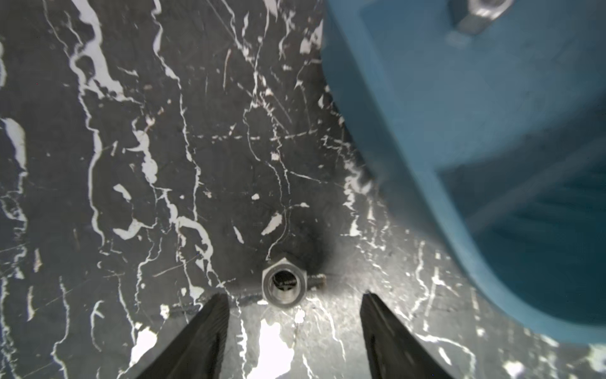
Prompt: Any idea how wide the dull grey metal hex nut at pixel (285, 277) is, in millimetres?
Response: My estimate is 24 millimetres.

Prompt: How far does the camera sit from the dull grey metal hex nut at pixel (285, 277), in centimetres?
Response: I'd say 12.1 centimetres.

